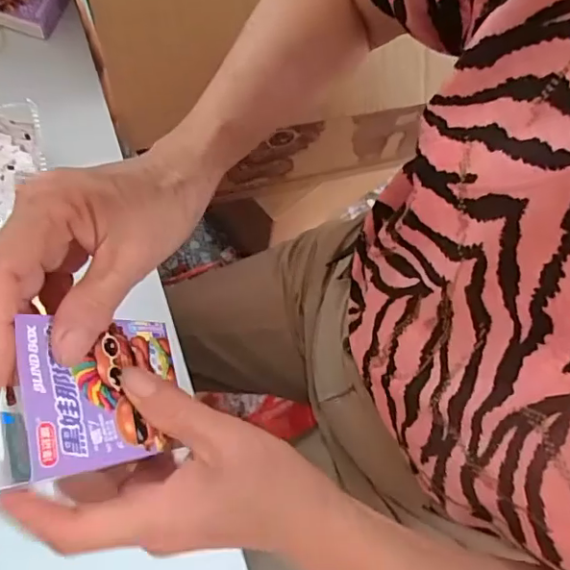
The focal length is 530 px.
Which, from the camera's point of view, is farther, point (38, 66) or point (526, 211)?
point (38, 66)

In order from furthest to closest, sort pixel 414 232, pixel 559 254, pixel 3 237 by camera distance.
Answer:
pixel 414 232, pixel 559 254, pixel 3 237

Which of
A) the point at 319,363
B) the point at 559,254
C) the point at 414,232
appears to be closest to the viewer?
the point at 559,254

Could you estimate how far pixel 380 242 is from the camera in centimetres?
39.5

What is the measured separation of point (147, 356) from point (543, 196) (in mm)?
195

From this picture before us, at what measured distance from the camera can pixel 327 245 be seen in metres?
0.56

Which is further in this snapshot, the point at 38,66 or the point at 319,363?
the point at 38,66

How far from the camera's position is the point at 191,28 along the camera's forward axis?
0.50 meters

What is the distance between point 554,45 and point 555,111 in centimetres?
2.8

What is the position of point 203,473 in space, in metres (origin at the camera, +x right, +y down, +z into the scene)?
(-0.037, 0.083, 0.232)

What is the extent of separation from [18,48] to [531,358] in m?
0.56

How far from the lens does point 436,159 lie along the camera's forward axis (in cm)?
29.6

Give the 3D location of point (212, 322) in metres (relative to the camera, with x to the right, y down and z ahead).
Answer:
(-0.078, 0.040, 0.557)

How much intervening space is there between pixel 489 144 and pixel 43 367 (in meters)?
0.23

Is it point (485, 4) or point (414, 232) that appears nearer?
point (485, 4)

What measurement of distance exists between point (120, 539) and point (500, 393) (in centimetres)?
20.0

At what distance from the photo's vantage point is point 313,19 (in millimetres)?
334

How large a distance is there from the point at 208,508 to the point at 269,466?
0.108 ft

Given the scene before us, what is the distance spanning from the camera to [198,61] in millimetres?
520

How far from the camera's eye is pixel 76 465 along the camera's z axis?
0.21 meters

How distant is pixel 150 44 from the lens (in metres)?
0.50

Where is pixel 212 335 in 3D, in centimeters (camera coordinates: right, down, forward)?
(-7.8, 5.4, 56.0)

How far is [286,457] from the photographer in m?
0.25
